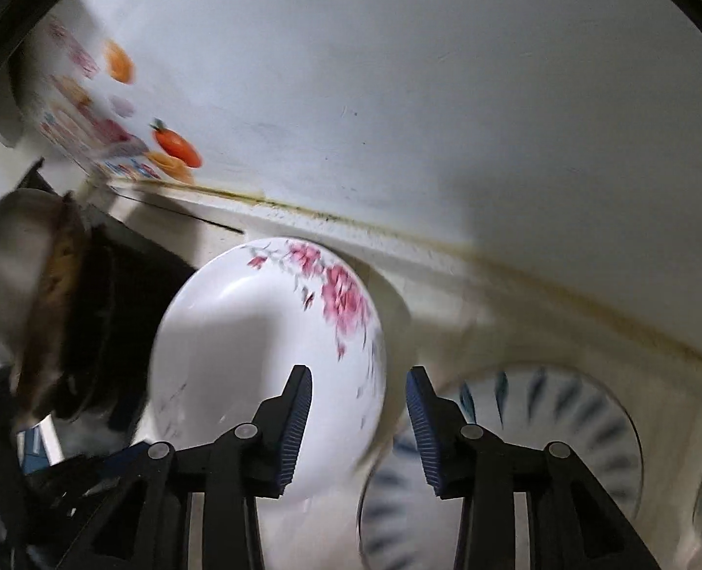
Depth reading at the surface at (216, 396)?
22.9cm

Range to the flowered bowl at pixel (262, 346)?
23.5cm

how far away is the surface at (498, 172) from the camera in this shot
10.1cm

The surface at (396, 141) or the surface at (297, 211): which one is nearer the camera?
The surface at (396, 141)

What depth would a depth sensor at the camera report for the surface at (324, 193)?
18.7cm

